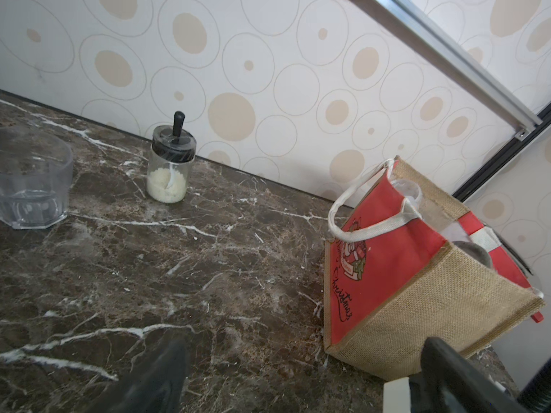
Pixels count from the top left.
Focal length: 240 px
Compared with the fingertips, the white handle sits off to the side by one hundred thirty-three millimetres right.
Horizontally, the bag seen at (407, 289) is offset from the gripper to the right.
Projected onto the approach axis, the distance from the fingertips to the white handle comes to two hundred twelve millimetres.
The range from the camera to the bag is two hundred ninety-six millimetres.
